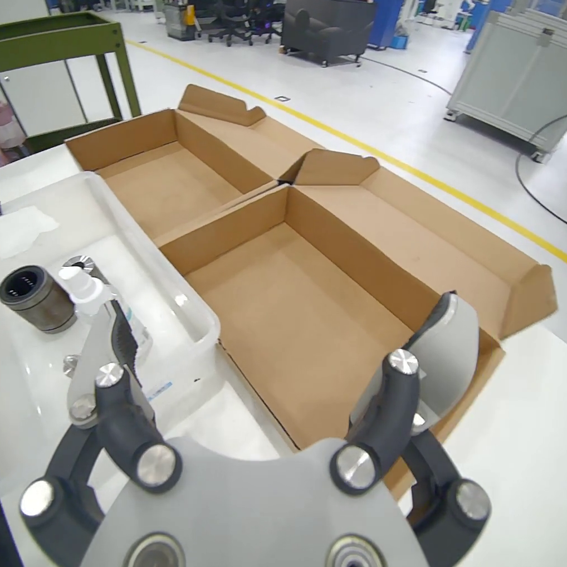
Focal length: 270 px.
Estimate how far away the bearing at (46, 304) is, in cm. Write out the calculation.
Physical span ~ 8.3 cm
Edges: (9, 275), (71, 324)
Apparent span = sqrt((71 - 9)**2 + (324 - 275)**2) = 79 px
Distance = focal length * physical span / apparent span = 270 * 8.3 / 79 = 28.4 cm
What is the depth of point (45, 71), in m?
1.407
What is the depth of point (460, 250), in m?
0.428
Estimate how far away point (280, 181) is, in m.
0.396
